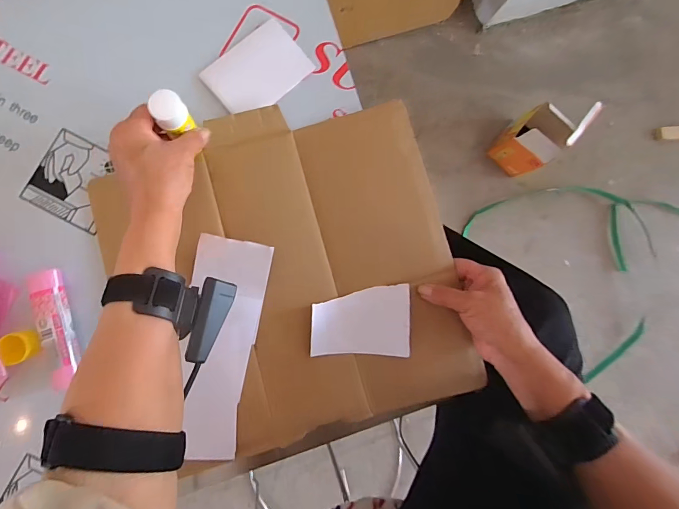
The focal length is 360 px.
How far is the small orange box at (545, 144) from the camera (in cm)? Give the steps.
Edge pixels: (503, 171), (600, 101)
Physical size ≈ 27.6 cm
Size in the image = √((600 - 503)² + (171 - 101)²) = 120 px
Distance from the camera = focal length × physical size / size in the image = 360 × 27.6 / 120 = 82.8 cm
